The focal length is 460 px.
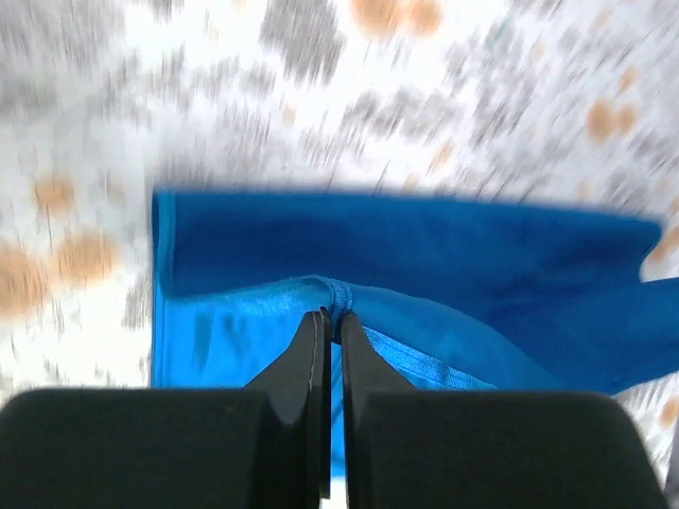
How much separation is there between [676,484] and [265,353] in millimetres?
713

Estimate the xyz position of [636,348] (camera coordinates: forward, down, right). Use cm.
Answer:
(35.3, 7.4, 23.3)

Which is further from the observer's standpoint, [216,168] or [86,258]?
[216,168]

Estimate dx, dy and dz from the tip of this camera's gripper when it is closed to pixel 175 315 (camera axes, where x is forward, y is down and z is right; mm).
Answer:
(132, 17, -100)

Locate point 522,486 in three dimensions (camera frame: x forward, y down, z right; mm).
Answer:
(30, 15, 12)

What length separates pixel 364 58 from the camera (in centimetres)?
31.6

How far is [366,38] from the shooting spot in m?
0.314

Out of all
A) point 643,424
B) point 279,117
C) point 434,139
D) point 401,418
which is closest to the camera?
point 401,418

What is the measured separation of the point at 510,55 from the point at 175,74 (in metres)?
0.267

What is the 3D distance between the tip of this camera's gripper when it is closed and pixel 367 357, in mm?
50

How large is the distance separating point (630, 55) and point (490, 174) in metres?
0.211

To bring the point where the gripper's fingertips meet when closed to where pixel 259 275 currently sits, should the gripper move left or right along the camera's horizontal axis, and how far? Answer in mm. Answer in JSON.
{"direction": "left", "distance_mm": 51}

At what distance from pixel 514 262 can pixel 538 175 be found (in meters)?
0.084

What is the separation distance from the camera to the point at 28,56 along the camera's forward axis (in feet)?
0.762

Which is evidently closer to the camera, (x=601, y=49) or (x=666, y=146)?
(x=601, y=49)

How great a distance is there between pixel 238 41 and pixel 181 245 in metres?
0.128

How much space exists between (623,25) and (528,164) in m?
0.174

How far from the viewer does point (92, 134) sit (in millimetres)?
250

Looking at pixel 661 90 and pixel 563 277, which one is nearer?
pixel 563 277

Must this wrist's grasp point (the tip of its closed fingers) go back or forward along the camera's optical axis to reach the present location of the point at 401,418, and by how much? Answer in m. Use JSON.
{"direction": "back", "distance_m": 0.116}

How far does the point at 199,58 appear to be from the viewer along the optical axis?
0.269 meters

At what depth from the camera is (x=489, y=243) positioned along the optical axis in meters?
0.387

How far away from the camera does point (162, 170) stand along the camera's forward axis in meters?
0.269

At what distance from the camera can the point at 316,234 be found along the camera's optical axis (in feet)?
1.034

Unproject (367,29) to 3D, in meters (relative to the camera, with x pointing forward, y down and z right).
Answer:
(0.313, -0.155, 0.019)

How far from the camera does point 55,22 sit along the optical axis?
0.771 feet

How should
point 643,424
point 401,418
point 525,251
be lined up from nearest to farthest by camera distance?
1. point 401,418
2. point 525,251
3. point 643,424
